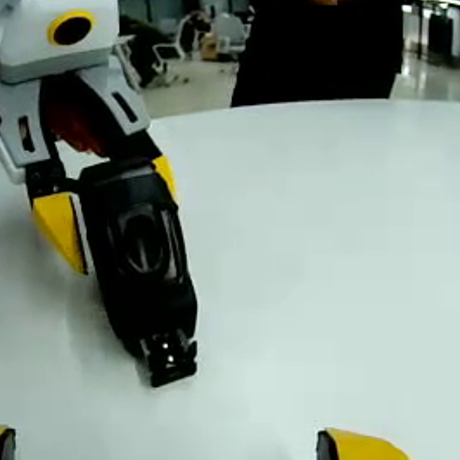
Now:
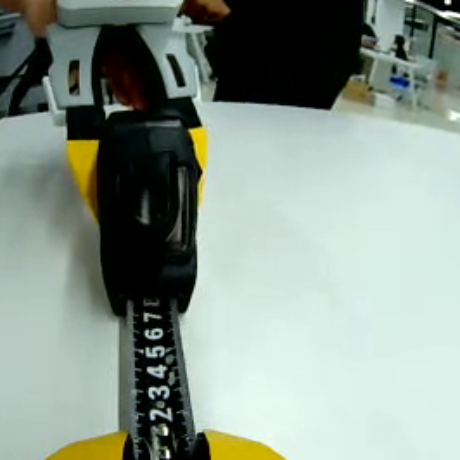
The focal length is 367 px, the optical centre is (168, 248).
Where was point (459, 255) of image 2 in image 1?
[425, 219]
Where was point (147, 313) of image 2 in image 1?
[159, 347]
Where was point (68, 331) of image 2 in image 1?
[86, 377]
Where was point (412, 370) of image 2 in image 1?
[407, 338]
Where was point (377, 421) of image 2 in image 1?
[388, 390]
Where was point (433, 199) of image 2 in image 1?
[389, 170]
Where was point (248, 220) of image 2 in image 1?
[223, 231]
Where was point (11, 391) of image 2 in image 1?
[51, 448]
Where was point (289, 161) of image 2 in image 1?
[246, 163]
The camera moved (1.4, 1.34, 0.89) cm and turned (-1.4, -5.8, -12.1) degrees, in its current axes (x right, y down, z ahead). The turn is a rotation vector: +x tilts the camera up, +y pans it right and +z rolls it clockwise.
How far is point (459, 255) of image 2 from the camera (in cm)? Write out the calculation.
Same point in image 1: (425, 219)
Lens distortion: too large to triangulate
Depth by eye ≈ 23.5 cm
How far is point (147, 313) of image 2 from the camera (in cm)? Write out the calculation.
Same point in image 1: (159, 347)
Lens distortion: small
Without the rotation = (159, 347) rotated by (1.4, 5.8, 12.1) degrees = (176, 337)
Shift in x = 176 − 147 = 29 px
Pixels from centre = 176 − 168 = 8 px
Depth = (focal length × move right − pixels from centre × move ahead) / shift = (367 × 1.4 − 8 × 0.89) / 29 = (513.8 − 7.12) / 29 = 506.68 / 29 = 17.5 cm
